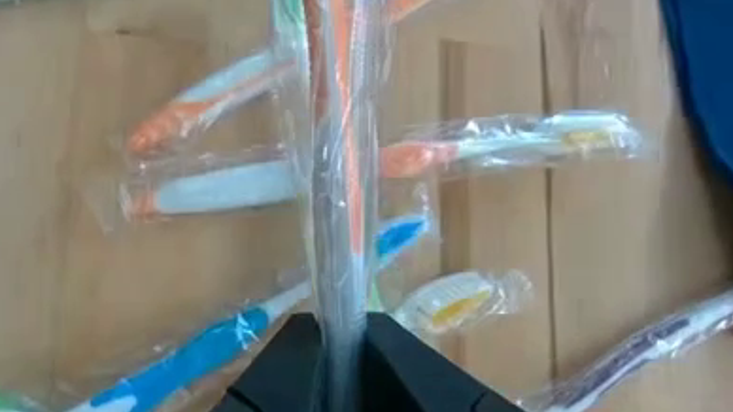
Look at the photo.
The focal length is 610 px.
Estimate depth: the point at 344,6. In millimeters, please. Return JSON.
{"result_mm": 115}
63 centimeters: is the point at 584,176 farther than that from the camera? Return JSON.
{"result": false}
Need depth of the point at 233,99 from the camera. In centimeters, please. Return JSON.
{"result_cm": 21.7}
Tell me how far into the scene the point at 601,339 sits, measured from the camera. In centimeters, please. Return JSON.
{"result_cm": 24.1}
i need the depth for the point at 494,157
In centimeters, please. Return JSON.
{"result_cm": 24.2}
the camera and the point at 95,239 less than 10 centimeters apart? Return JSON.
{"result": false}
